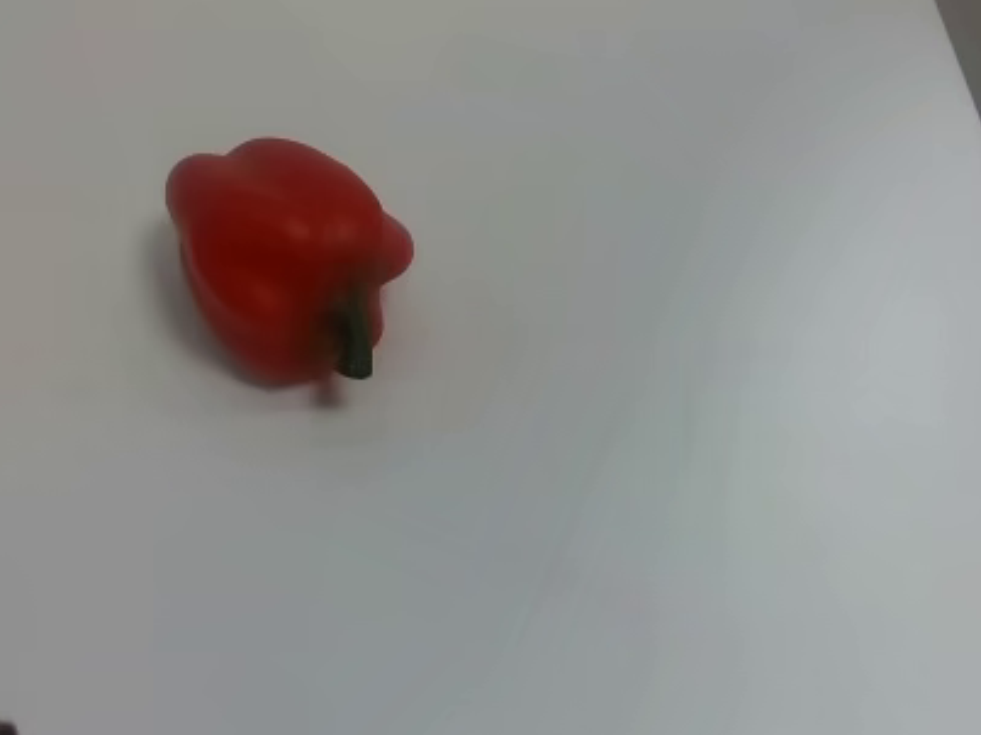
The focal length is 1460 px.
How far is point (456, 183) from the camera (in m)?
0.49
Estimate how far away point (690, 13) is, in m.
0.55
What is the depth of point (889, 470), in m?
0.41
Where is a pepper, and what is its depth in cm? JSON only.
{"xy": [286, 254], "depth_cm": 39.8}
